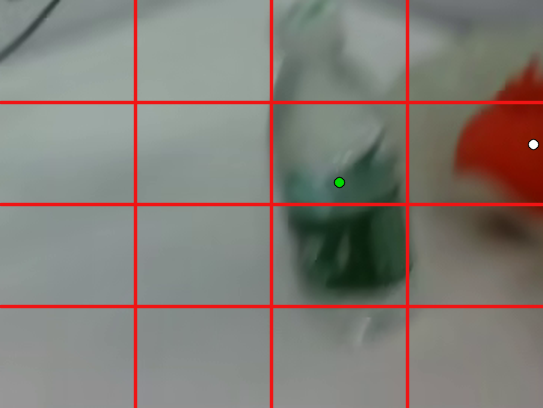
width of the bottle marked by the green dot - 5.9 centimetres
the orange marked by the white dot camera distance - 49.0 centimetres
